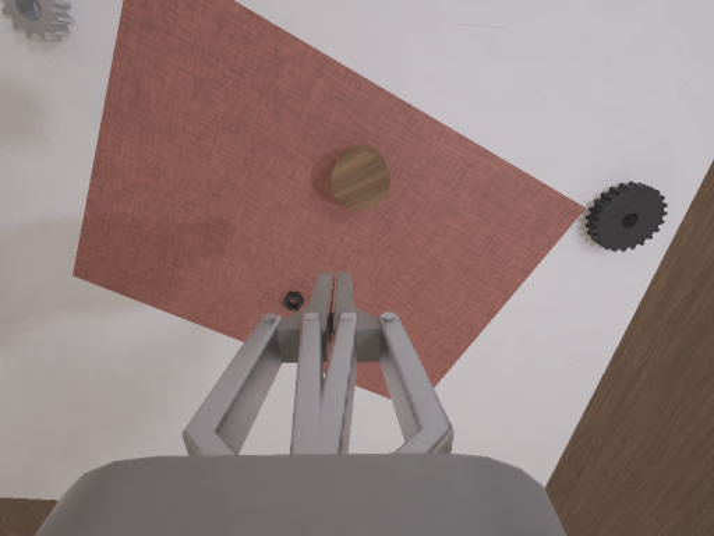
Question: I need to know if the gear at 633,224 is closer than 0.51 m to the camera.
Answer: yes

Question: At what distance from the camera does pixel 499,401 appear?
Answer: 0.410 m

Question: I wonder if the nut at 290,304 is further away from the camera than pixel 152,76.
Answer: yes

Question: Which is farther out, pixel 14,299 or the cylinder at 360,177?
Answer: pixel 14,299

